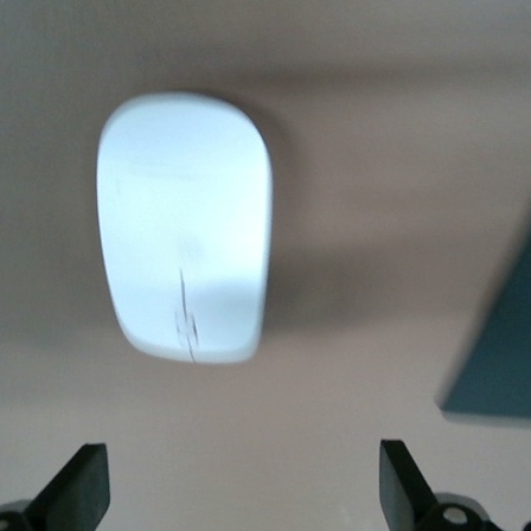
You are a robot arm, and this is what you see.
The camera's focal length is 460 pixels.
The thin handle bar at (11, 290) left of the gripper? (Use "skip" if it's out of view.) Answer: skip
Locate a mouse with one point. (Use "skip" if it's out of view.) Answer: (185, 229)
